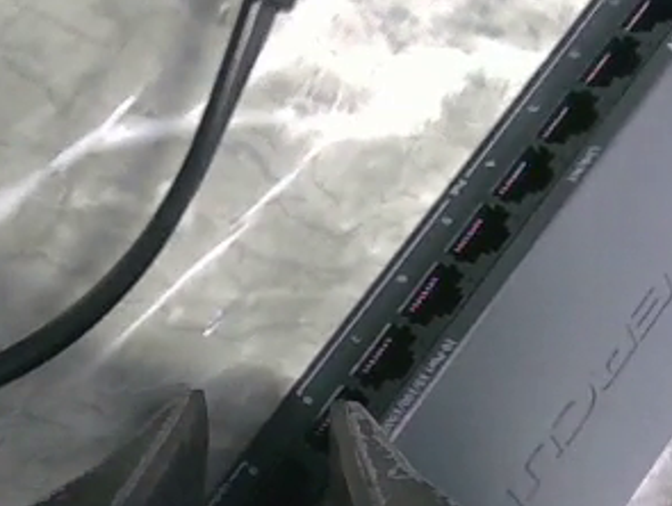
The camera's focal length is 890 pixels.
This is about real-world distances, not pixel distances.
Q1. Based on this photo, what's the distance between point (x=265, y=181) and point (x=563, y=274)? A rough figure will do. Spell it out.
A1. six centimetres

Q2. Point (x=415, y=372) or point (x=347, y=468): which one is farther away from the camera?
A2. point (x=415, y=372)

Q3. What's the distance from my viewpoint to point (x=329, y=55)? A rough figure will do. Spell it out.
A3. fifteen centimetres

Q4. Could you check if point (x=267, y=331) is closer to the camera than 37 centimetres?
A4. yes

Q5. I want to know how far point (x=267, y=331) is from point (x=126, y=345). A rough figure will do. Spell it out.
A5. three centimetres

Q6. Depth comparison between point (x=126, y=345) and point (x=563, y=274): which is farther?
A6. point (x=563, y=274)

